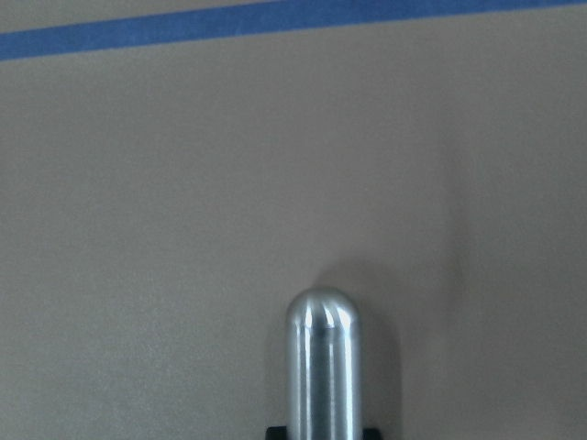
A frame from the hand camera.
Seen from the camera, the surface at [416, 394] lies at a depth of 14.3 cm.
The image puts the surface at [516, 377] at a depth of 13.6 cm.
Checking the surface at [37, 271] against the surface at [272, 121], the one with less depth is the surface at [272, 121].
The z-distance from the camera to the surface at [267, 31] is 13.9 cm.
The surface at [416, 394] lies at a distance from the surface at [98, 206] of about 13.2 cm.
